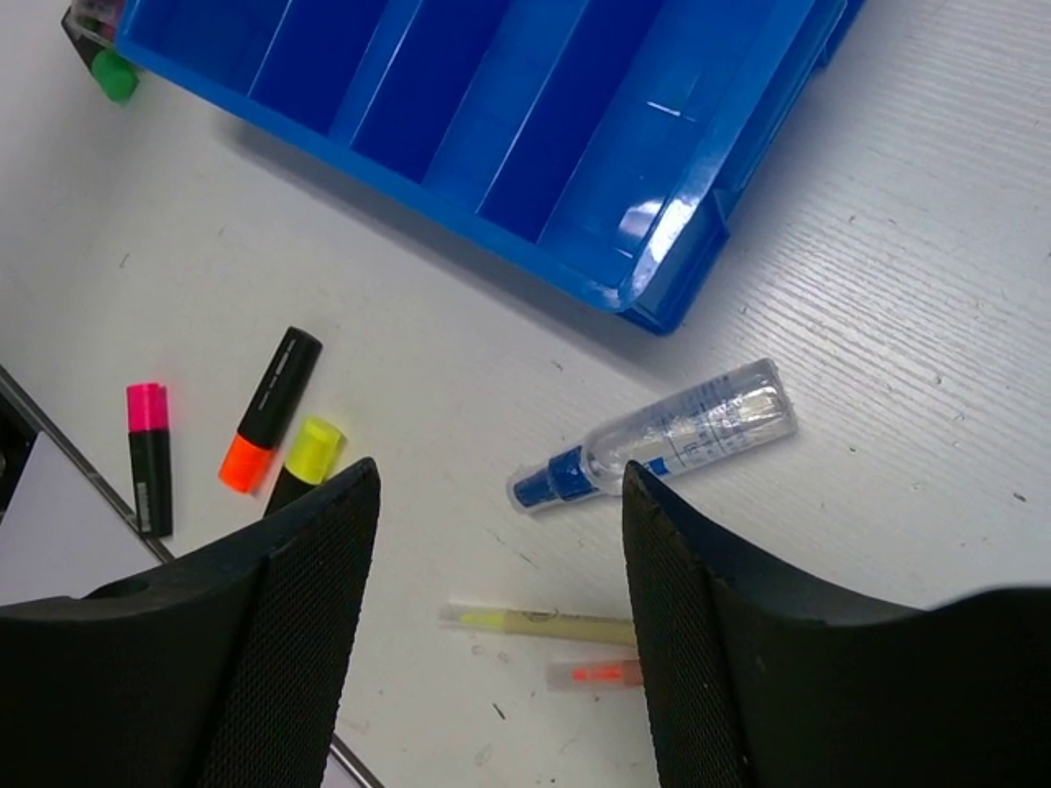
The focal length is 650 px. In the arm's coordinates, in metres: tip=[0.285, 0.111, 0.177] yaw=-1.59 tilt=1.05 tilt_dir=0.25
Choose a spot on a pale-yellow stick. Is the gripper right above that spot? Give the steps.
Pale-yellow stick: pixel (534, 623)
Spot straight below the gripper: (659, 474)
Offset right in the image ≈ -0.063 m
Offset up in the image ≈ -0.074 m
Image right, in the arm's axes = (cos(yaw), sin(yaw)) = (cos(-1.59), sin(-1.59)) = (-0.019, -1.000)
Image up, in the arm's axes = (-sin(yaw), cos(yaw)) = (1.000, -0.019)
Move = offset right × image right + offset up × image up = -0.063 × (-0.019, -1.000) + (-0.074) × (1.000, -0.019) = (-0.073, 0.064) m
Target = tip + move = (0.285, 0.111) + (-0.073, 0.064) = (0.212, 0.175) m
Length of the move = √((-0.073)² + 0.064²) = 0.097 m
Lined up (within 0.02 m)? 0.097 ≥ 0.02, so no
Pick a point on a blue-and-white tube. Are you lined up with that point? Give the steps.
Blue-and-white tube: pixel (657, 435)
Spot straight below the gripper: (659, 474)
Offset right in the image ≈ 0.007 m
Offset up in the image ≈ 0.016 m
Image right, in the arm's axes = (cos(yaw), sin(yaw)) = (cos(-1.59), sin(-1.59)) = (-0.019, -1.000)
Image up, in the arm's axes = (-sin(yaw), cos(yaw)) = (1.000, -0.019)
Move = offset right × image right + offset up × image up = 0.007 × (-0.019, -1.000) + 0.016 × (1.000, -0.019) = (0.016, -0.007) m
Target = tip + move = (0.285, 0.111) + (0.016, -0.007) = (0.301, 0.104) m
Length of the move = √(0.016² + (-0.007)²) = 0.017 m
Lined up (within 0.02 m)? 0.017 < 0.02, so yes
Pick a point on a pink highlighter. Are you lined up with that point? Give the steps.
Pink highlighter: pixel (148, 452)
Spot straight below the gripper: (659, 474)
Offset right in the image ≈ -0.341 m
Offset up in the image ≈ 0.009 m
Image right, in the arm's axes = (cos(yaw), sin(yaw)) = (cos(-1.59), sin(-1.59)) = (-0.019, -1.000)
Image up, in the arm's axes = (-sin(yaw), cos(yaw)) = (1.000, -0.019)
Move = offset right × image right + offset up × image up = -0.341 × (-0.019, -1.000) + 0.009 × (1.000, -0.019) = (0.015, 0.341) m
Target = tip + move = (0.285, 0.111) + (0.015, 0.341) = (0.300, 0.452) m
Length of the move = √(0.015² + 0.341²) = 0.341 m
Lined up (within 0.02 m)? 0.341 ≥ 0.02, so no
